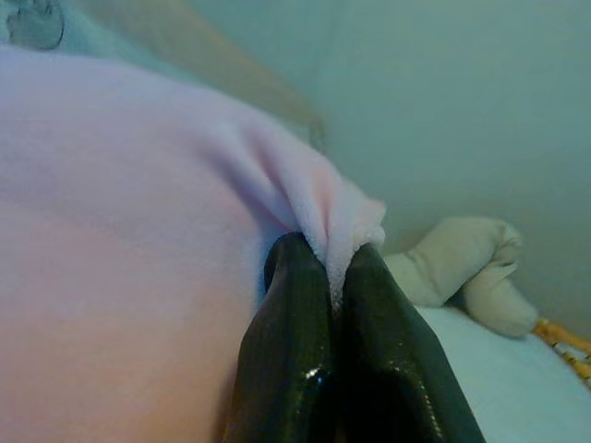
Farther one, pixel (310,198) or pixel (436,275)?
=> Pixel (436,275).
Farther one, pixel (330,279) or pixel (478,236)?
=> Pixel (478,236).
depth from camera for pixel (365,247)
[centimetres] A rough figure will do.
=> Roughly 8 centimetres.
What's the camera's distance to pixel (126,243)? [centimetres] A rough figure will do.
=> Roughly 9 centimetres.
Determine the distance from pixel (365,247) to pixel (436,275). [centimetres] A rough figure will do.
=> Roughly 94 centimetres.
